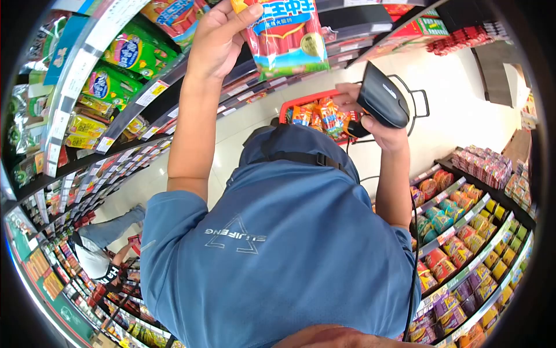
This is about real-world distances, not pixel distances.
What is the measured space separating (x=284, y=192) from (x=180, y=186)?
7.52 inches

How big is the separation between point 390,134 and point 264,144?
25.9 centimetres

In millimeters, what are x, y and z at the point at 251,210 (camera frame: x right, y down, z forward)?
(-26, 52, 219)

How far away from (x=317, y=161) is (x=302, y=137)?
0.294 ft

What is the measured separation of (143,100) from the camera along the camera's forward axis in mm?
338

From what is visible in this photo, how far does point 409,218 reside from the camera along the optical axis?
0.30 meters

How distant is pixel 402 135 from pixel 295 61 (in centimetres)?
19.3

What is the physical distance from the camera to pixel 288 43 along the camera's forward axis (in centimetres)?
18.0

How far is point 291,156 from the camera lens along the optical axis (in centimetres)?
34.0

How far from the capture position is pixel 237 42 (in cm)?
20.2

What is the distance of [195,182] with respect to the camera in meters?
0.33

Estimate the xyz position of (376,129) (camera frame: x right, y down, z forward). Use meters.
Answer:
(0.148, -0.056, 0.216)

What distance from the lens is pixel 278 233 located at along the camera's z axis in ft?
0.66

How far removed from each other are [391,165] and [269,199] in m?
0.23

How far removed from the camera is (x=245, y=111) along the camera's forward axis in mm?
1209

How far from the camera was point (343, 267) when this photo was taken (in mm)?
172

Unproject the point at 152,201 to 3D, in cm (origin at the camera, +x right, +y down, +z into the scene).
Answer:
(-19.4, 5.3, 23.9)
